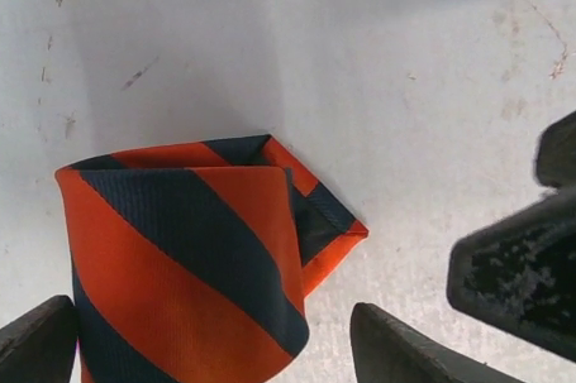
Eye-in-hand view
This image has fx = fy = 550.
(1) how far ahead along the gripper direction is the fabric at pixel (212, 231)
Solution: 0.5cm.
(2) pointing line of jaws within 5cm of the fabric
Solution: Yes.
